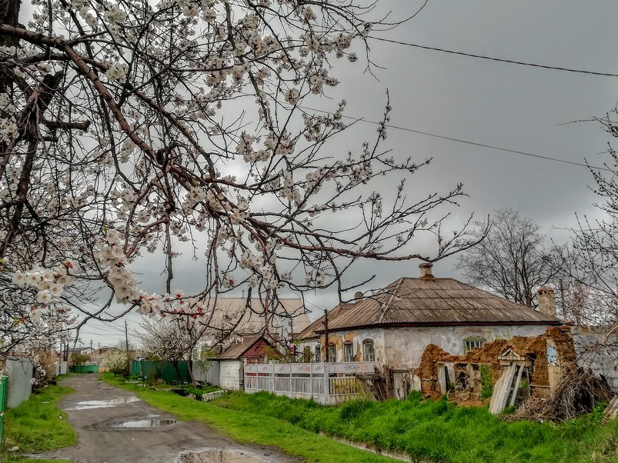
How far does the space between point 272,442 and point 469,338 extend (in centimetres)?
951

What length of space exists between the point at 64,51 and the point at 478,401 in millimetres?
12111

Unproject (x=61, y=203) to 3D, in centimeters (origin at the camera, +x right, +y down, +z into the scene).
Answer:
(-240, -28, 536)

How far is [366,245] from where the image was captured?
3.52 metres

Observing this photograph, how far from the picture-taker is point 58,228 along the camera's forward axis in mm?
6472

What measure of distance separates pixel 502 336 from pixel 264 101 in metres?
18.3

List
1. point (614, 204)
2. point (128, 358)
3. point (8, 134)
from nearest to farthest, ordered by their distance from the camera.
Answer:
point (8, 134) → point (614, 204) → point (128, 358)

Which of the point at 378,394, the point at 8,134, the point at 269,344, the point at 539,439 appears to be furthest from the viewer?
the point at 378,394

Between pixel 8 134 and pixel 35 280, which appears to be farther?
pixel 8 134

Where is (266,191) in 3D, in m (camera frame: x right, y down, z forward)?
(-0.29, -0.27, 3.73)

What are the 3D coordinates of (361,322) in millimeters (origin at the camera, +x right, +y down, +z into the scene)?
(2009, 3473, 20710)

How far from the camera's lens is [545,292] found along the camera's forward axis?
22.4 metres

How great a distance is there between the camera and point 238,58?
4587mm

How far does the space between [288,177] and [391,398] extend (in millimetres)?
14254

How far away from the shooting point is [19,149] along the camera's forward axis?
553 centimetres

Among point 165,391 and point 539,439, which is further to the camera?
point 165,391

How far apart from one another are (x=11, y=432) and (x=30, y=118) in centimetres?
1346

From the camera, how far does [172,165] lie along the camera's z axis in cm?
353

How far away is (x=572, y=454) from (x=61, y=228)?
8.52 metres

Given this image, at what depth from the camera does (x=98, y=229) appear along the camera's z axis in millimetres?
4302

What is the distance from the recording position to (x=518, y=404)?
1192 cm

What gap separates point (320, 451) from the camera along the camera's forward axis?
39.9 feet

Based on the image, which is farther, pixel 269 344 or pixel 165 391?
pixel 165 391
